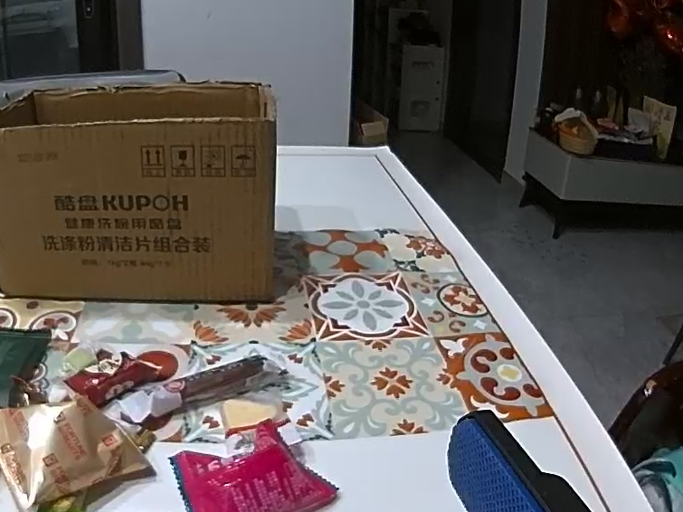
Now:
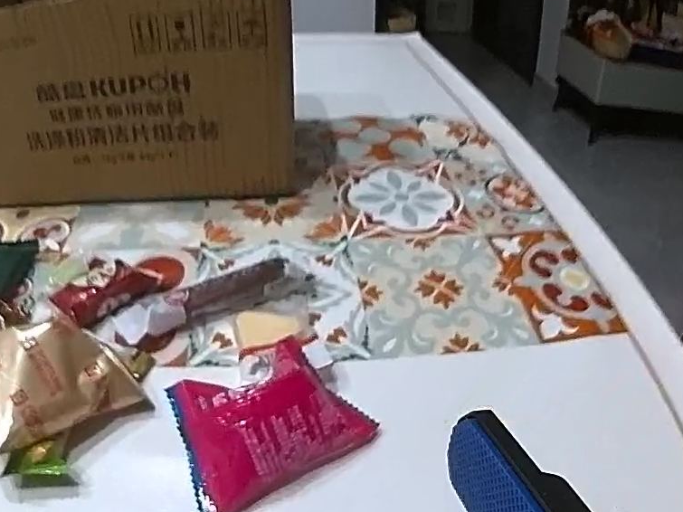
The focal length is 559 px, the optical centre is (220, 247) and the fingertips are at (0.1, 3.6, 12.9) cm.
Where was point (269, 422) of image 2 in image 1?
[252, 483]
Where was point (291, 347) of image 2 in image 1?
[269, 428]
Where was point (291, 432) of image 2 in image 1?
[269, 492]
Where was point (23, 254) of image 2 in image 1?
[38, 342]
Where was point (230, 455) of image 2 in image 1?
[221, 508]
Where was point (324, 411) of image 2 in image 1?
[295, 476]
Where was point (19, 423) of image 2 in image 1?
[49, 481]
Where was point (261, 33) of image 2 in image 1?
[251, 165]
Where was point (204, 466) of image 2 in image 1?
out of view
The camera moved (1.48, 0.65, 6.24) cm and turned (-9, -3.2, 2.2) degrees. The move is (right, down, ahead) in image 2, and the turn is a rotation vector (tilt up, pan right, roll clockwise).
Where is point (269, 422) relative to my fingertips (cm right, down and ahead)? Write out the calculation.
Same point in image 1: (252, 483)
Lens distortion: too large to triangulate
Estimated depth ~ 20.2 cm
Right of the camera ~ 1.8 cm
Down from the camera ~ 6.6 cm
From the fingertips = (right, down, depth) - fingertips = (1.8, 6.6, 20.2) - (0.1, 3.6, 12.9) = (1.7, 3.0, 7.3) cm
Would closing now pinch that exact spot? no
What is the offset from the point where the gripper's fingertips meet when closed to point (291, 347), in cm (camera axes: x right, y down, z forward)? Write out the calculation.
Same point in image 1: (269, 428)
Lens distortion: too large to triangulate
Estimated depth ~ 23.3 cm
Right of the camera = (x - centre x) * depth / focal length = (291 - 220) * 23.3 / 559 = 3.0 cm
Down from the camera = (y - centre y) * depth / focal length = (347 - 247) * 23.3 / 559 = 4.2 cm
From the fingertips = (right, down, depth) - fingertips = (3.0, 4.2, 23.3) - (0.1, 3.6, 12.9) = (2.9, 0.6, 10.4) cm
Would closing now pinch that exact spot? no
